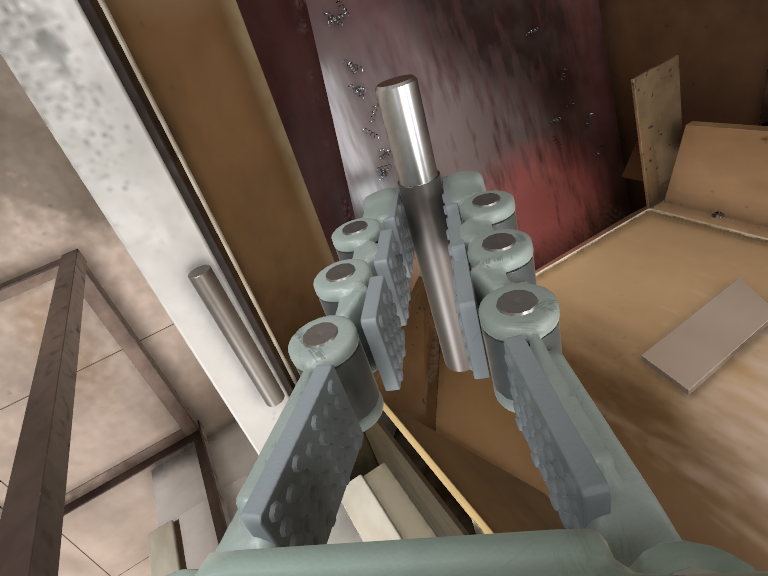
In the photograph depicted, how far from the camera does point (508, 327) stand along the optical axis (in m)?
0.086

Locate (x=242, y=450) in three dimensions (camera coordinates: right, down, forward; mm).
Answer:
(-354, 406, 1188)

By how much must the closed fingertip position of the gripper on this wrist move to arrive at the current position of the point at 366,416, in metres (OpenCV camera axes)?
(-0.017, 0.044, -0.043)

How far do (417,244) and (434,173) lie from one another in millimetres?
25

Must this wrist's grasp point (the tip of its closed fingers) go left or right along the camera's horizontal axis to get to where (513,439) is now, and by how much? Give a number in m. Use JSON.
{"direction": "right", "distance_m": 0.083}

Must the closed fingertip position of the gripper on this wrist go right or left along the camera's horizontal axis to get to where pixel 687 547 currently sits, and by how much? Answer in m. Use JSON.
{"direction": "right", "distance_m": 0.018}

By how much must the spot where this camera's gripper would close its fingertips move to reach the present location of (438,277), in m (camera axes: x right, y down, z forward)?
(0.005, 0.012, 0.017)

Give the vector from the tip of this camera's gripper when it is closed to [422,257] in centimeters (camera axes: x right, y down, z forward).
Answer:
(0.0, 0.6, 1.4)

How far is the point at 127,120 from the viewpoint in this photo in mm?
238

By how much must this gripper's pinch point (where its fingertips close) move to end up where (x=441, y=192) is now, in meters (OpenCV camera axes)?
(0.005, -0.014, 0.003)

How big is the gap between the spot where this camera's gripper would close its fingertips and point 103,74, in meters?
0.187

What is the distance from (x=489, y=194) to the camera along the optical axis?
13.2 centimetres

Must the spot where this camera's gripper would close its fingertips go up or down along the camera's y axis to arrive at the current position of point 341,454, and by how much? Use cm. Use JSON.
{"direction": "down", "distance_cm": 4.9}

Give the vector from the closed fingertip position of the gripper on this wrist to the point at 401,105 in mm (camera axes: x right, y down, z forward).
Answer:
(-9, -36, -14)

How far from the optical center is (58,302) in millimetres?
744

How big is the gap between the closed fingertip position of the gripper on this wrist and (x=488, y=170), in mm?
556

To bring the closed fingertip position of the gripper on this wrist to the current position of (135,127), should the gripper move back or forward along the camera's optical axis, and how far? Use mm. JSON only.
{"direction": "forward", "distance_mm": 92}

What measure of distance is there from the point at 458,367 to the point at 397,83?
0.108m

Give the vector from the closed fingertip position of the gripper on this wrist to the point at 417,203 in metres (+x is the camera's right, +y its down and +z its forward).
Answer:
(-0.003, -0.011, 0.002)
